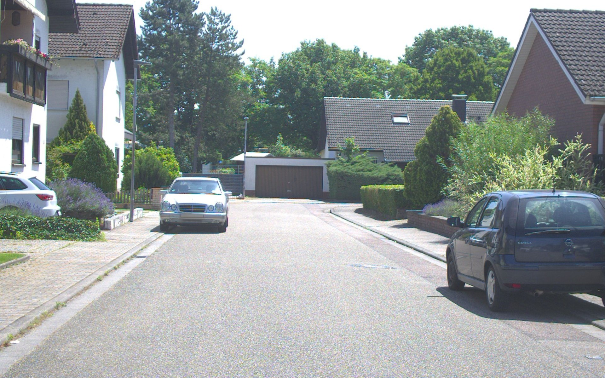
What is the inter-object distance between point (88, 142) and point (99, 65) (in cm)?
476

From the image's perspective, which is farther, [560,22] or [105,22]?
[105,22]

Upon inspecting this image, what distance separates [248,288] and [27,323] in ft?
13.1

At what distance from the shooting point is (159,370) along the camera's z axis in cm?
823

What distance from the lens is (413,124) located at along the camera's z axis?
2860 inches

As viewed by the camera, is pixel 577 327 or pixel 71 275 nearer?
pixel 577 327

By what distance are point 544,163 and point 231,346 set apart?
1783 centimetres

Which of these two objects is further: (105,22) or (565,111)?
(105,22)

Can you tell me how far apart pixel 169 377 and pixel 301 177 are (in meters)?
63.5

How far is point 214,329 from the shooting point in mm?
10285

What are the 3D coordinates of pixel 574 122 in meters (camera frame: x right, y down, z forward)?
(7.41, -1.70, 29.20)

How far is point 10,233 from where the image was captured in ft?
75.9

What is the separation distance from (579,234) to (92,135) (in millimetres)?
35806

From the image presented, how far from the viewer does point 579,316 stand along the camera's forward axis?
41.4ft

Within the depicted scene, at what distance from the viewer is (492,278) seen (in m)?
13.1

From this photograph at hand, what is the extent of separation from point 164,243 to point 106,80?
87.7 feet

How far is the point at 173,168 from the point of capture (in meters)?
50.6

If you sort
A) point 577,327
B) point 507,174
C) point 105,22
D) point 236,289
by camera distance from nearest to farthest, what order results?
point 577,327 → point 236,289 → point 507,174 → point 105,22

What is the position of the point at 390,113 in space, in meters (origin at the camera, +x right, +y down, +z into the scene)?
(6.14, -4.85, 73.82)

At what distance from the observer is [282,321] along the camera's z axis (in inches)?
429

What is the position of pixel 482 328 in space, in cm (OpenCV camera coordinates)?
(186, 144, 1099)

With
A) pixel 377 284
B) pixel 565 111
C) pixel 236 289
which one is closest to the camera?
pixel 236 289

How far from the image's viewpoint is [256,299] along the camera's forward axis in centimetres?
1276
